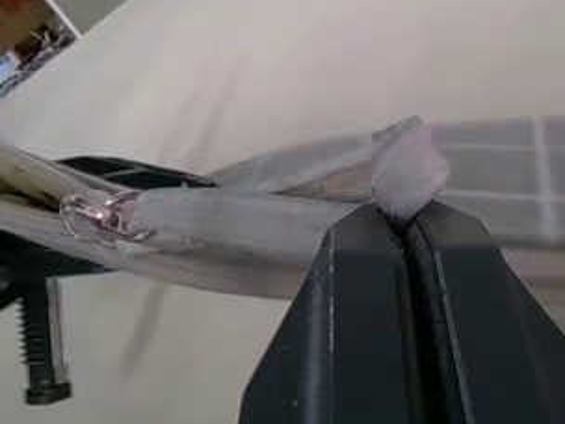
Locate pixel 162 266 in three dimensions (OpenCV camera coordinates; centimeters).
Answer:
(-1.9, 0.9, 12.1)

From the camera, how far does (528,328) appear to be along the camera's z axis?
0.220ft

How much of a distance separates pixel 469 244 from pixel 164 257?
57mm

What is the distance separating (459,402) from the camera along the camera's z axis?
0.061 m

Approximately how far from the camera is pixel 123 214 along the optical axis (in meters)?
0.127

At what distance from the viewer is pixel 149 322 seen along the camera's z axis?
312 mm

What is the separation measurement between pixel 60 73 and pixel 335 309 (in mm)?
630

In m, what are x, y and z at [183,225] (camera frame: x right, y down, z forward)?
(-0.015, 0.002, 0.116)

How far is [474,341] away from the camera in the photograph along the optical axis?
0.065m

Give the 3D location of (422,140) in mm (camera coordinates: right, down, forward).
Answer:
(18, -9, 96)

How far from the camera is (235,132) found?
398 millimetres

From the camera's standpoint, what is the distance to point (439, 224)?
0.274 ft

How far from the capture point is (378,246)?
3.06 inches

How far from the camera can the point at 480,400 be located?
0.198 ft
